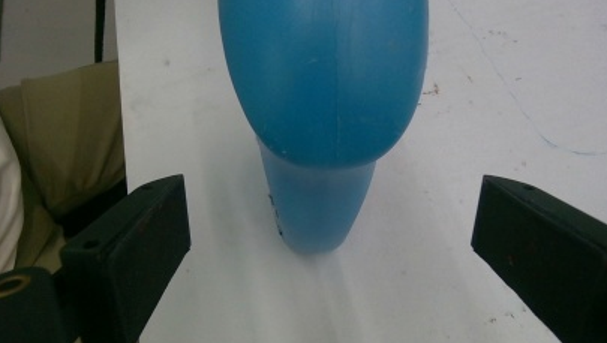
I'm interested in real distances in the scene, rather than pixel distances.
1. Straight-line distance, the spot at pixel 352,271 to the spot at pixel 35,42? Roughly is fine.
It comes to 1541 millimeters.
2. Straight-line distance, the spot at pixel 577,134 to the spot at pixel 481,214? Roughly is fine.
It comes to 223 millimeters.
3. Straight-line distance, the spot at pixel 204,321 to the spot at pixel 6,56? Roughly is fine.
It comes to 1517 millimeters.
4. I'd like the distance from the camera to the spot at pixel 352,271. Roughly is fine.
Depth: 209 millimeters.
